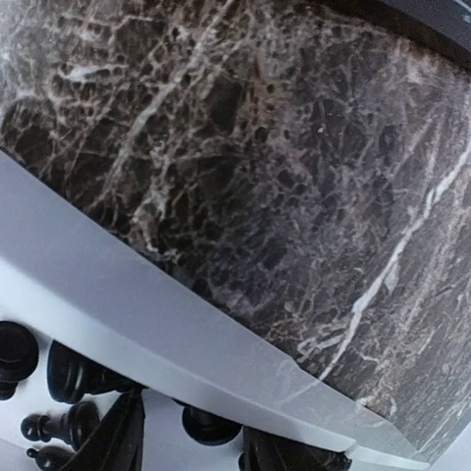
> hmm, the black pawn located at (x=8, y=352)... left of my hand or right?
I'm going with left.
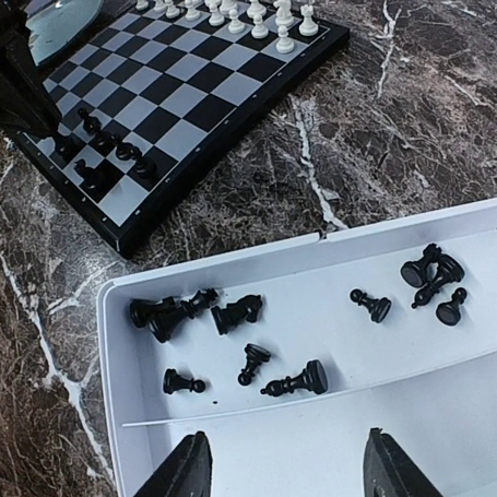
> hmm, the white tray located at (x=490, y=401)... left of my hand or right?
I'm going with right.
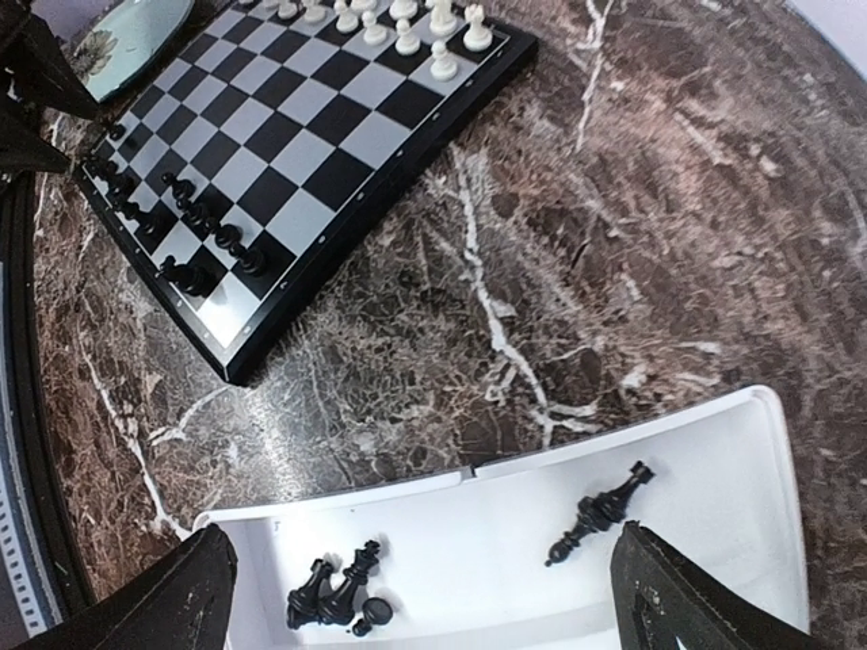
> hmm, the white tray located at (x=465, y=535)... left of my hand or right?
I'm going with right.
